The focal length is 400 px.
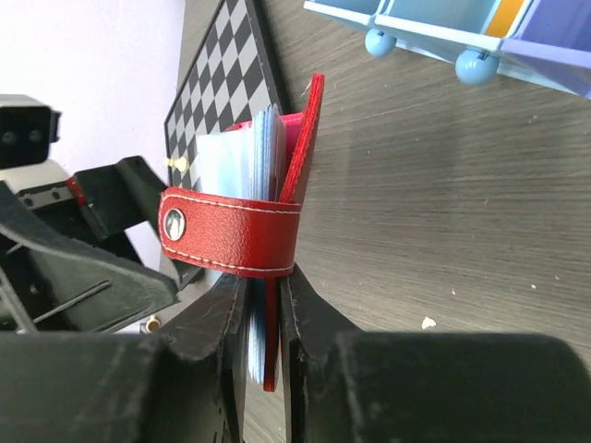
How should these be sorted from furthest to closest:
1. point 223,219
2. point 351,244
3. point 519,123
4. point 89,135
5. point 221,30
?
point 89,135
point 221,30
point 351,244
point 519,123
point 223,219

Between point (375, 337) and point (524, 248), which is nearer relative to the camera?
point (375, 337)

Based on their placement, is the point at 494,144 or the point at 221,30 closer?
the point at 494,144

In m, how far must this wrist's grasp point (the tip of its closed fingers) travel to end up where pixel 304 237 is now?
0.219

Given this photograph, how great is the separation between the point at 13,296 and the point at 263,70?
1.023ft

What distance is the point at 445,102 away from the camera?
256 millimetres

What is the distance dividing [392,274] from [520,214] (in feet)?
0.302

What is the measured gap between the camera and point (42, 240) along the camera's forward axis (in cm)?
19.6

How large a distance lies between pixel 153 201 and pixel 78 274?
0.097m

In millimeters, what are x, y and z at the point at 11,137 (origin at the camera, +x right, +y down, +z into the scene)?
(-178, -53, 239)

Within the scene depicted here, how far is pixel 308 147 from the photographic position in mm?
125

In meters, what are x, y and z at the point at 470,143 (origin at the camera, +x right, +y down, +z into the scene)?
(0.103, -0.046, 0.240)

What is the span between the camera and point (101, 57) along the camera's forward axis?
703 millimetres

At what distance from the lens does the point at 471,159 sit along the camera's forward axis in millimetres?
238

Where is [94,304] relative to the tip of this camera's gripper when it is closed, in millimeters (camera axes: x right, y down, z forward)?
(-93, 26, 53)

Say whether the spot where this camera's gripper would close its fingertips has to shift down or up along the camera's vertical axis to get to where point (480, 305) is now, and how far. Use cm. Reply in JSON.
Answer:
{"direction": "down", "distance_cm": 2.9}

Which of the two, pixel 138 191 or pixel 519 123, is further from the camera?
pixel 138 191

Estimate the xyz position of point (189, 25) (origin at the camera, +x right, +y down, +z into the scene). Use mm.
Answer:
(-187, -346, 692)

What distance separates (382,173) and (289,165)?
0.579 ft

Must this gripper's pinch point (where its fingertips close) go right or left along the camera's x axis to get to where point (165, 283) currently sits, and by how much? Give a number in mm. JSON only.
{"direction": "left", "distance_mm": 51}

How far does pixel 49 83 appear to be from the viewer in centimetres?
66.0

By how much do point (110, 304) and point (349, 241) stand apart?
0.601ft

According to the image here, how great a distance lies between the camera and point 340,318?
8.9cm

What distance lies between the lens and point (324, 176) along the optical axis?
350 mm

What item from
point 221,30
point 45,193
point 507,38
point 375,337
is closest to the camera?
point 375,337

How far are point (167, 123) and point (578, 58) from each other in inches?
25.34

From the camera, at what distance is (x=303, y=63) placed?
1.281 ft
